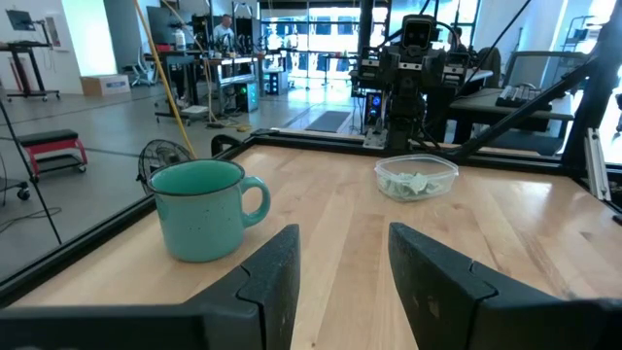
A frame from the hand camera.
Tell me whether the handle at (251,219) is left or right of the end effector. left
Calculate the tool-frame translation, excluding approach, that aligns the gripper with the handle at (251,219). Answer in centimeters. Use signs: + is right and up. (-9.5, -14.2)
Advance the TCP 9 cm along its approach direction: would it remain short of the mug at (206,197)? Yes
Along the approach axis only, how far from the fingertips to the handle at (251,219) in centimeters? 28.3
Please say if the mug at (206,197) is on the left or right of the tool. left
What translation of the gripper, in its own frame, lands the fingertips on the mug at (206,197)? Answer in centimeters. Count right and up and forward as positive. (-12.6, -8.1, 21.4)
